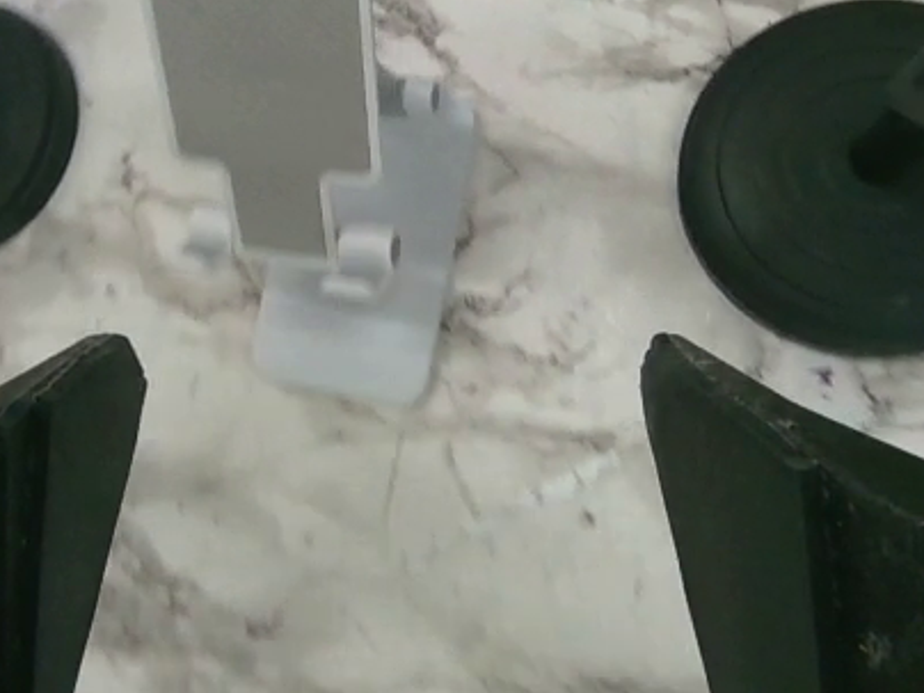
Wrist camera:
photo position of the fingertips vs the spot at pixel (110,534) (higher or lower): higher
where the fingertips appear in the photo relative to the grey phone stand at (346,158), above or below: below
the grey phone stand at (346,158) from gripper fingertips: 98 millimeters
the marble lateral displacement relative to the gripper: right by 9 millimeters
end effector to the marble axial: 20 millimeters
